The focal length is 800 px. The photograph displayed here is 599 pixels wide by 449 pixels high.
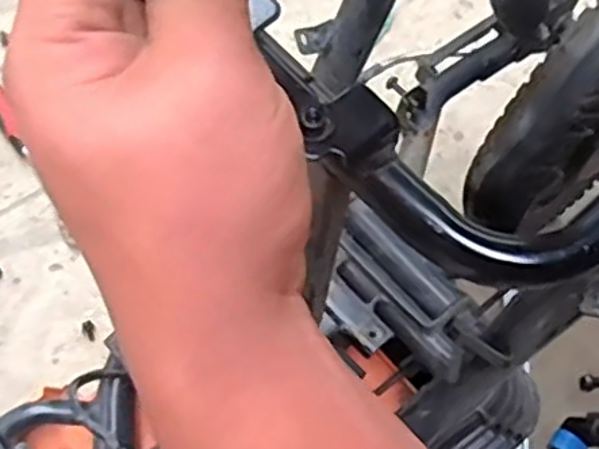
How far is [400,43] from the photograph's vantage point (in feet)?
3.469

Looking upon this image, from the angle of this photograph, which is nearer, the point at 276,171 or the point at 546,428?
the point at 276,171

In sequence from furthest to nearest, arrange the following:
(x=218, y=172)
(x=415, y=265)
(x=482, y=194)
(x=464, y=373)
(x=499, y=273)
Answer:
(x=482, y=194), (x=415, y=265), (x=464, y=373), (x=499, y=273), (x=218, y=172)

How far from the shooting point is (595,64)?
0.567m

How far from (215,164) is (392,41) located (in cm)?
90.9

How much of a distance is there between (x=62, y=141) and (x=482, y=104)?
89.1cm

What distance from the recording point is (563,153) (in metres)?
0.608

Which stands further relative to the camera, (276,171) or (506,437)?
(506,437)

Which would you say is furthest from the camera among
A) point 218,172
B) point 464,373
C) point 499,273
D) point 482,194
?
point 482,194

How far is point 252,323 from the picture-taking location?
19.5 cm

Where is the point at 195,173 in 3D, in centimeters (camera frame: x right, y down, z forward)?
(-2.4, -1.2, 18.6)

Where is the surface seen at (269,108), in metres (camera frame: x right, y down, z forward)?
(-0.007, -0.028, 0.193)

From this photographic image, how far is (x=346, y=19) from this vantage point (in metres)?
0.503

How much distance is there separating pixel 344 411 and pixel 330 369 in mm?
12

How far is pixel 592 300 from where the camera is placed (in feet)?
1.482

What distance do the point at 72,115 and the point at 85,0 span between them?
1.14 inches

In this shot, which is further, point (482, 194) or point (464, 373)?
point (482, 194)

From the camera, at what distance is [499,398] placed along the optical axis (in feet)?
2.079

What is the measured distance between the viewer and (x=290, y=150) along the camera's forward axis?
19.6 cm

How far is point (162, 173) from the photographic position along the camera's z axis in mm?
185

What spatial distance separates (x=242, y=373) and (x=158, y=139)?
6.1 cm

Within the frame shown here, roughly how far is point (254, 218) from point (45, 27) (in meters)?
0.067

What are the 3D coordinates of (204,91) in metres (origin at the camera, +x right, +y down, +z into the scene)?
(-0.022, -0.031, 0.185)
